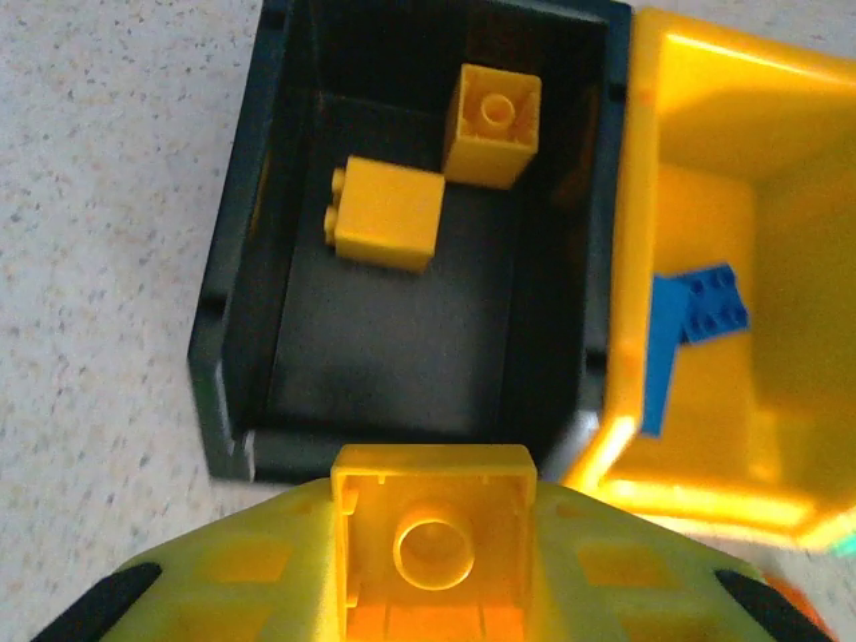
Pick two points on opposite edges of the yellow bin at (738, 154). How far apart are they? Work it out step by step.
True span ≈ 18.1 cm
Edge pixels: (706, 530), (778, 44)
Span in pixels = √((778 − 706)² + (530 − 44)²) = 491 px
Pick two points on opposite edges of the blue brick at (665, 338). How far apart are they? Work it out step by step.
True span ≈ 6.3 cm
Edge pixels: (656, 437), (672, 280)
Span in pixels = √((672 − 656)² + (437 − 280)²) = 158 px
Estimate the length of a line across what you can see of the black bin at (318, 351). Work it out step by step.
True span ≈ 11.8 cm
Edge pixels: (217, 224), (611, 254)
Span in pixels = √((611 − 217)² + (254 − 224)²) = 395 px
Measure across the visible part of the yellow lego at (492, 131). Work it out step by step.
True span ≈ 4.7 cm
Edge pixels: (484, 186), (502, 71)
Span in pixels = √((502 − 484)² + (186 − 71)²) = 116 px
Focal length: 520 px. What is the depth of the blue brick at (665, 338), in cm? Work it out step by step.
Distance from the camera = focal length × true span ÷ span in pixels = 520 × 6.3 ÷ 158 = 20.7 cm
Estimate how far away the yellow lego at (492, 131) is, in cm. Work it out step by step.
Distance from the camera = focal length × true span ÷ span in pixels = 520 × 4.7 ÷ 116 = 21.1 cm
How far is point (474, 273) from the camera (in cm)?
23.3
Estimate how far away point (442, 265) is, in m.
0.23
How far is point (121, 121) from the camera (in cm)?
22.4
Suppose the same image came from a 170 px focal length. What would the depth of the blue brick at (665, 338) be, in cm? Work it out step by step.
Distance from the camera = focal length × true span ÷ span in pixels = 170 × 6.3 ÷ 158 = 6.8 cm
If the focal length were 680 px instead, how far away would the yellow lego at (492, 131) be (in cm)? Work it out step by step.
Distance from the camera = focal length × true span ÷ span in pixels = 680 × 4.7 ÷ 116 = 27.6 cm
